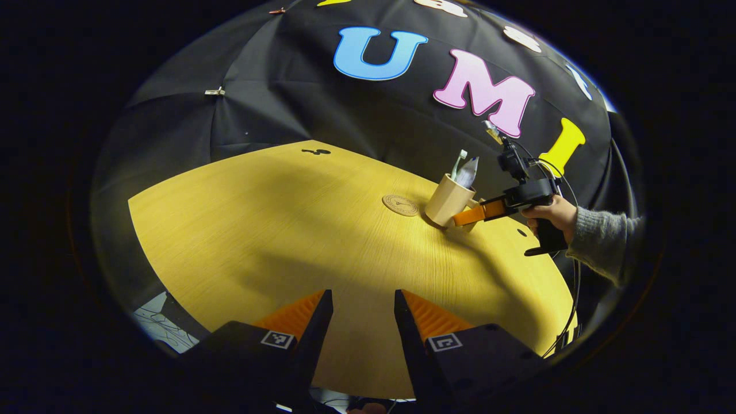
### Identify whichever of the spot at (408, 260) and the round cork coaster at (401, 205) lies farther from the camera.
the round cork coaster at (401, 205)

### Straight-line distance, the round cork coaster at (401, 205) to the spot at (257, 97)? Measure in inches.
about 29.6 inches

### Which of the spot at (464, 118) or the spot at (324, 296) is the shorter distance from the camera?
the spot at (324, 296)

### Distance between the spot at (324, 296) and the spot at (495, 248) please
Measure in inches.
about 17.5 inches

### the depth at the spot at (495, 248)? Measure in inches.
about 15.1 inches

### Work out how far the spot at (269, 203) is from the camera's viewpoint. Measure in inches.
about 11.2 inches

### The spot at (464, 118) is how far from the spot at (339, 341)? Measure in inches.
about 28.5 inches

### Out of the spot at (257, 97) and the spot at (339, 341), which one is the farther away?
the spot at (257, 97)

